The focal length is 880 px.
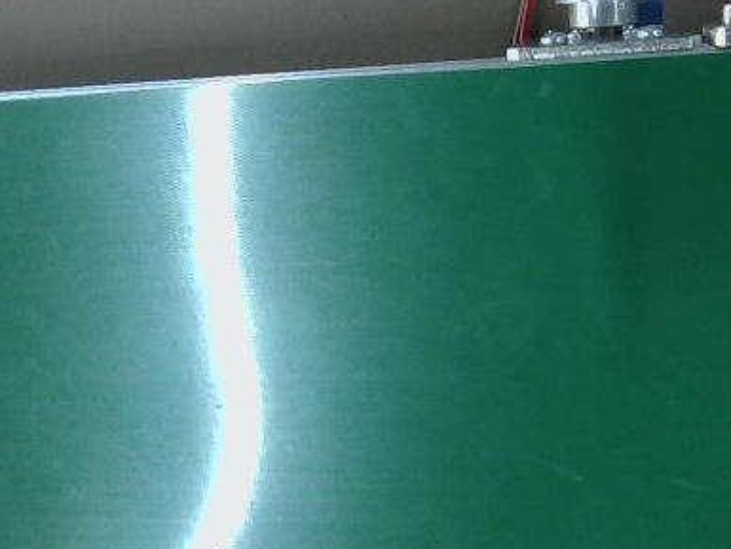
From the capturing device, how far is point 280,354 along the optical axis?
266 millimetres

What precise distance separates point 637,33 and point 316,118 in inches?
3.60

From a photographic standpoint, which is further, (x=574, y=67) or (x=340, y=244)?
(x=340, y=244)

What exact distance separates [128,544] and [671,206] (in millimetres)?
200

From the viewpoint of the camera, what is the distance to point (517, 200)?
237mm

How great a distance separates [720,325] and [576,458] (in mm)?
56

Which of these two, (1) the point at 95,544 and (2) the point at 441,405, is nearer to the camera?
(2) the point at 441,405

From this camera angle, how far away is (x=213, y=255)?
0.866ft

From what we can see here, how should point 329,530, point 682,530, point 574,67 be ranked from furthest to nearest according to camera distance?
point 329,530 > point 682,530 > point 574,67

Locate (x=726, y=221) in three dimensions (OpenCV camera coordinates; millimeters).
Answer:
(95, -14, 224)

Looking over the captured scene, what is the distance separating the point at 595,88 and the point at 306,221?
0.089 m

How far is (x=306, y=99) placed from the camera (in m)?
0.245

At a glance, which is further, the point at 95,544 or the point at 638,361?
the point at 95,544

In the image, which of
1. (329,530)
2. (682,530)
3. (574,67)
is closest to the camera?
(574,67)

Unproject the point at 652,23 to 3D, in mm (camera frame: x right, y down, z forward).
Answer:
(91, -80, 268)

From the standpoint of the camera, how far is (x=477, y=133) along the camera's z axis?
235mm

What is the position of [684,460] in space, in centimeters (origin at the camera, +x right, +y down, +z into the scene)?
(9.0, 5.3, 24.2)

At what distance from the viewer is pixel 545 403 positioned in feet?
0.815

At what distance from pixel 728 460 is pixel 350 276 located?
118 millimetres

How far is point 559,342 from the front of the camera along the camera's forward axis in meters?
0.243

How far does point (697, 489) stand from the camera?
0.795ft

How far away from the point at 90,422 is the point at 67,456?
0.015 metres

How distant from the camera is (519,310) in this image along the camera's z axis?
9.61 inches
